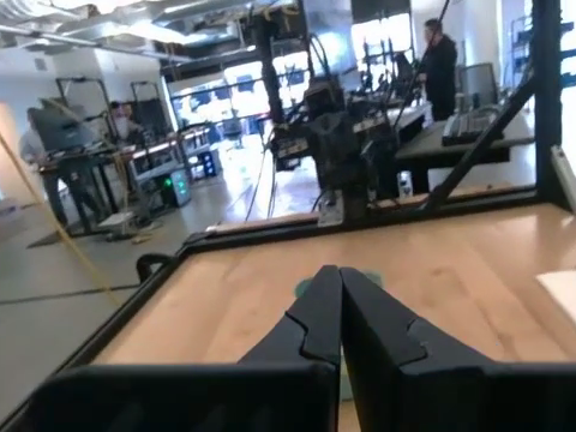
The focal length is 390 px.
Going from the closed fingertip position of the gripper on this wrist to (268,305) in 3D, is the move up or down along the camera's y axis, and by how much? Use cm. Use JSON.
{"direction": "down", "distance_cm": 10.8}

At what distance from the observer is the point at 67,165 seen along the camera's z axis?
13.072 ft

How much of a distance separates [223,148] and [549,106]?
15.723ft

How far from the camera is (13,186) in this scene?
5.726 metres

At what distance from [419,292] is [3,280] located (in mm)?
4267

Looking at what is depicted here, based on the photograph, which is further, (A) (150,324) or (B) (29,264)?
(B) (29,264)

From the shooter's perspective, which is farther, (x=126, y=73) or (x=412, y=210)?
(x=126, y=73)

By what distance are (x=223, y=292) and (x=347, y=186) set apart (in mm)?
318

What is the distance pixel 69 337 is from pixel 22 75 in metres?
4.022

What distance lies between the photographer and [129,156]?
4319 mm

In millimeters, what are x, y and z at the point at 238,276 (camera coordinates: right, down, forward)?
(-85, 105, 676)

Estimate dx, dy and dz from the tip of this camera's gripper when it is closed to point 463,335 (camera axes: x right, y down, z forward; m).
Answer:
(0.172, 0.107, 0.294)

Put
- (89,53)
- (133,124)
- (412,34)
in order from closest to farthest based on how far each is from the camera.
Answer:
(412,34), (133,124), (89,53)

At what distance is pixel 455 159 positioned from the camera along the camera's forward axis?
3.374ft

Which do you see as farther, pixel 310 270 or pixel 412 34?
pixel 412 34

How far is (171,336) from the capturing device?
20.79 inches

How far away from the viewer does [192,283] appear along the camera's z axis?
0.686 metres

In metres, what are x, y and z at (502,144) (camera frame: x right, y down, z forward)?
(0.539, -0.180, 0.949)

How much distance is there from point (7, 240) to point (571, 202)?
6.077 m

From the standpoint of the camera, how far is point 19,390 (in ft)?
6.334

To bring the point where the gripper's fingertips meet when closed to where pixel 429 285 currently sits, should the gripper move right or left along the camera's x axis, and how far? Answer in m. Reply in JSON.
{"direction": "right", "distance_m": 0.176}

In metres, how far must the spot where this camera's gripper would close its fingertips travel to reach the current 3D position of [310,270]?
0.534

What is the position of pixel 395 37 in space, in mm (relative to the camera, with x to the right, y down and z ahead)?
(1083, -1793, 3856)

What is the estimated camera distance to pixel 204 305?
23.51 inches

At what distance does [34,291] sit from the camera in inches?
127.29

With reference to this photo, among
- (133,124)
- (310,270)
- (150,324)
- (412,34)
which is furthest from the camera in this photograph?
(133,124)

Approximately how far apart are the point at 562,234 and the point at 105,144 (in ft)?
14.231
